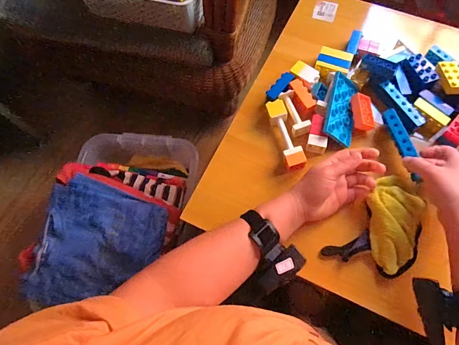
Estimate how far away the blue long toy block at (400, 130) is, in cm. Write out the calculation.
Edges: (387, 109), (411, 157)
Real size ≈ 9.0 cm
Size in pixels = √((411 − 387)² + (157 − 109)²) = 54 px
Focal length ≈ 310 px
Depth = focal length × real size ÷ size in pixels = 310 × 9.0 ÷ 54 = 51.7 cm
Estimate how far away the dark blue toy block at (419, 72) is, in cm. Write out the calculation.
Edges: (412, 55), (429, 88)
Real size ≈ 6.9 cm
Size in pixels = √((429 − 412)² + (88 − 55)²) = 37 px
Depth = focal length × real size ÷ size in pixels = 310 × 6.9 ÷ 37 = 57.8 cm
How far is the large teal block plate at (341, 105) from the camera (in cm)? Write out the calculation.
Edges: (345, 75), (336, 142)
Real size ≈ 12.1 cm
Size in pixels = √((345 − 336)² + (142 − 75)²) = 68 px
Depth = focal length × real size ÷ size in pixels = 310 × 12.1 ÷ 68 = 55.2 cm
